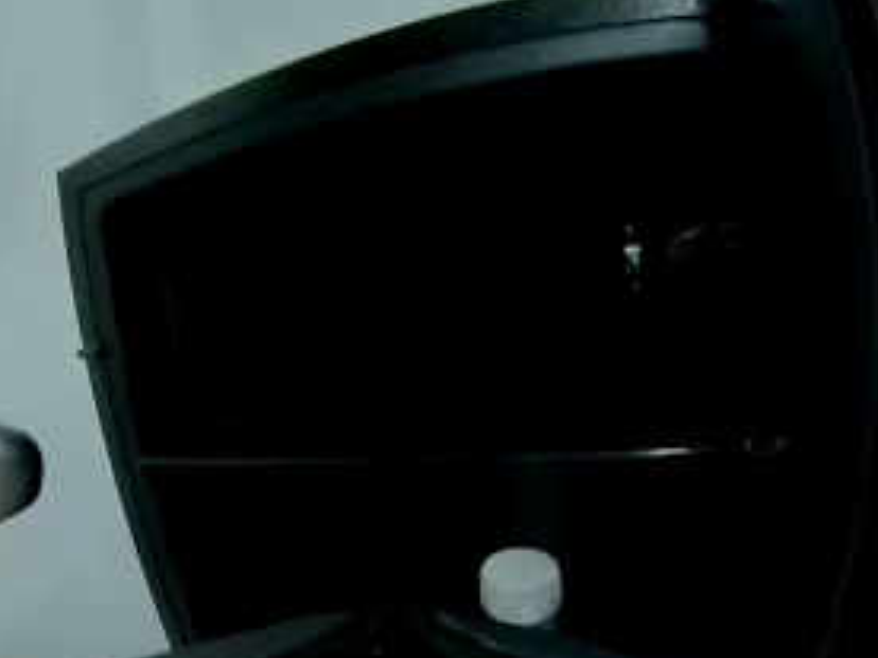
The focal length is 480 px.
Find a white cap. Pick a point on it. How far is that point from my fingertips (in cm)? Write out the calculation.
Where the fingertips would meet: at (365, 612), depth ≈ 10.7 cm
White cap: at (520, 589), depth ≈ 21.9 cm
Forward = object depth − fingertip depth = 21.9 − 10.7 = 11.2 cm
Right of the fingertips ≈ 6.7 cm
Down from the fingertips ≈ 4.5 cm
Distance = √(forward² + right² + down²) = √(11.2² + 6.7² + 4.5²) = 13.8 cm
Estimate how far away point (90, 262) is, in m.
0.24
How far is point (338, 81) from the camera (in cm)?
17.5
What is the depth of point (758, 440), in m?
0.15
